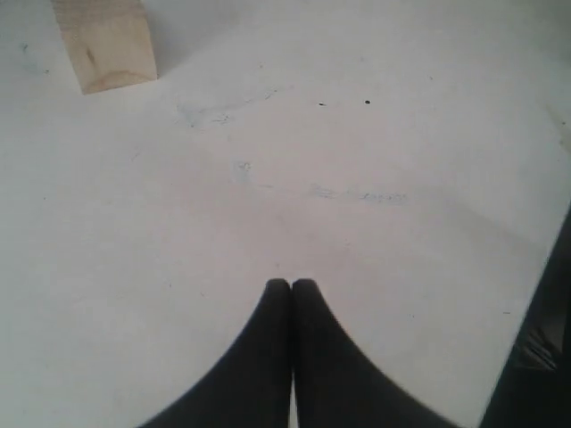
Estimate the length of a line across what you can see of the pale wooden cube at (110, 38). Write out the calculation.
True size ≈ 6.0 cm
Endpoints: (66, 48), (149, 30)
Size in pixels = sqrt((149 - 66)^2 + (48 - 30)^2) = 85 px
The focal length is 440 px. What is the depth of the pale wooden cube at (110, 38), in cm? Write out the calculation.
Depth = focal length * true size / size in pixels = 440 * 6.0 / 85 = 31.1 cm
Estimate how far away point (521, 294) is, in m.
0.312
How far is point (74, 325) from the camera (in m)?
0.267
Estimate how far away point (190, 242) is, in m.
0.306
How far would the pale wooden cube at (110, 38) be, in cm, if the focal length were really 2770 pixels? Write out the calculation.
Depth = focal length * true size / size in pixels = 2770 * 6.0 / 85 = 195.5 cm
